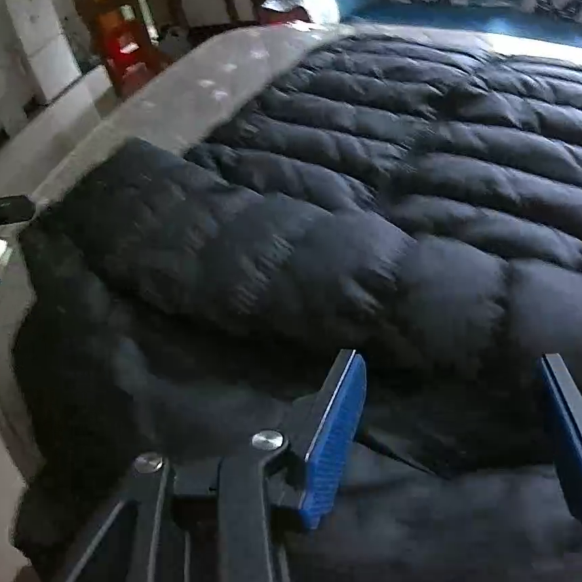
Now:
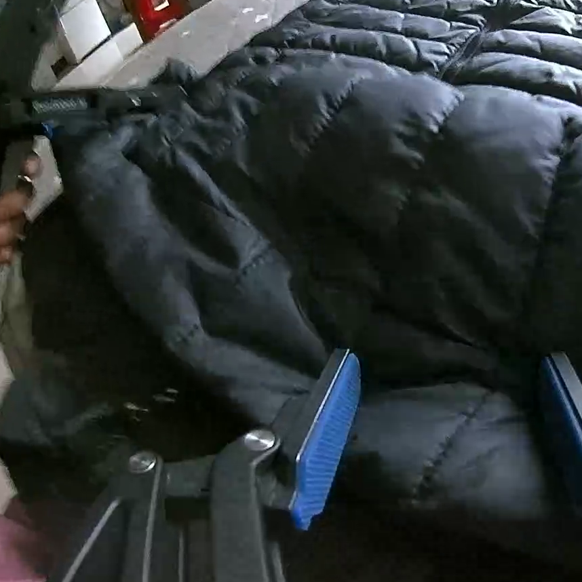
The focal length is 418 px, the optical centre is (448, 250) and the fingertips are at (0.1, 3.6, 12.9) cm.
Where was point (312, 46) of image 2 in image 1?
[266, 147]
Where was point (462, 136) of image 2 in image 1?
[411, 283]
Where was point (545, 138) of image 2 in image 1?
[486, 286]
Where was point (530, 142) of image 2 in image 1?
[473, 292]
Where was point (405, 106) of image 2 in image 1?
[356, 248]
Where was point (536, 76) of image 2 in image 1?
[481, 187]
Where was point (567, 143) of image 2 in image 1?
[506, 290]
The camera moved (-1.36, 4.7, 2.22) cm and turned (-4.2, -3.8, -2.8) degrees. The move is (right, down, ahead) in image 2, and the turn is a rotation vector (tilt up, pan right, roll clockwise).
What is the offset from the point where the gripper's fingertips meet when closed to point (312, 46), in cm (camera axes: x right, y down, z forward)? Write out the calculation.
Same point in image 1: (266, 147)
Lens distortion: too large to triangulate
Estimated depth ≈ 27.6 cm
Right of the camera ≈ -10.3 cm
Down from the camera ≈ -15.4 cm
From the fingertips = (right, down, depth) − fingertips = (-10.3, -15.4, 27.6) − (0.1, 3.6, 12.9) = (-10.4, -19.0, 14.7) cm
If I closed now, would that point be between the fingertips? no
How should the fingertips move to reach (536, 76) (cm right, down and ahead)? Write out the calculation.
Same point in image 1: (481, 187)
Lens distortion: too large to triangulate
Estimated depth ≈ 23.4 cm
Right of the camera ≈ 5.4 cm
Down from the camera ≈ -10.6 cm
From the fingertips = (right, down, depth) − fingertips = (5.4, -10.6, 23.4) − (0.1, 3.6, 12.9) = (5.3, -14.2, 10.5) cm
If I closed now, would that point be between the fingertips? no
